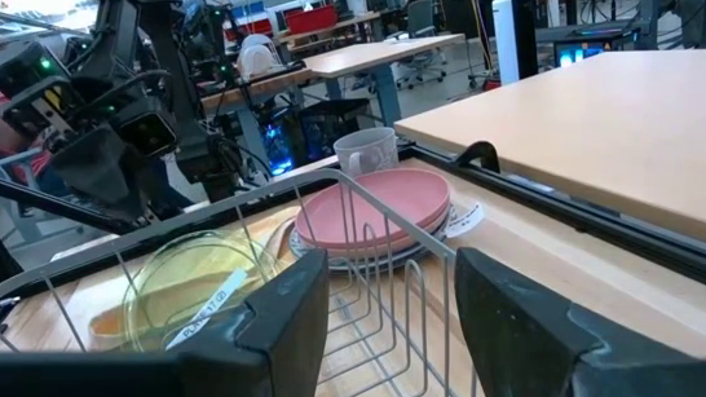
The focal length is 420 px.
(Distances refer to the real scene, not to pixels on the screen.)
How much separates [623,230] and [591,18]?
309.3 cm

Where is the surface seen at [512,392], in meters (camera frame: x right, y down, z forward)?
(0.030, 0.036, 0.078)

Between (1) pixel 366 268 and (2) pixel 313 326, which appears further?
(1) pixel 366 268

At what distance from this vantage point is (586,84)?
1.025 m

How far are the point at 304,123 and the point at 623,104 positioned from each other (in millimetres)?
2562

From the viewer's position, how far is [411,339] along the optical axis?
0.375 m

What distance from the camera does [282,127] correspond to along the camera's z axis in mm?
2980

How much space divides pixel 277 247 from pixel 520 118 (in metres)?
0.642

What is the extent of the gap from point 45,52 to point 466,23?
376.2 centimetres

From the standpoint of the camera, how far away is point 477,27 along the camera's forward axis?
3515 millimetres

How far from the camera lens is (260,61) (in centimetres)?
236.4

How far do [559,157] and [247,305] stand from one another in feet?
2.284

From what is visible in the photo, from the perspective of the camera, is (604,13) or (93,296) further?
(604,13)

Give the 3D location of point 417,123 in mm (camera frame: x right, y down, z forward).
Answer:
(170, -200, 1114)

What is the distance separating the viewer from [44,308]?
637 millimetres

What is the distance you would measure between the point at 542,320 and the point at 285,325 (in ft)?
0.135

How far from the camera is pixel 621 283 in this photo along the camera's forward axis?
36.8cm

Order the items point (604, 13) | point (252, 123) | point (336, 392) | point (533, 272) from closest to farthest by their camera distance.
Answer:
point (336, 392), point (533, 272), point (252, 123), point (604, 13)

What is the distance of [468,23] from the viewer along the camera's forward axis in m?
3.633

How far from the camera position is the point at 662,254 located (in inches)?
15.07

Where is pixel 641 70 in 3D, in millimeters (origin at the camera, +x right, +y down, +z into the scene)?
(695, -308, 999)

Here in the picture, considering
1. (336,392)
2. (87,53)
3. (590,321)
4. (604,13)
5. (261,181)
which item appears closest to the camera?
(590,321)

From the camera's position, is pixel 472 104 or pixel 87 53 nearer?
pixel 87 53
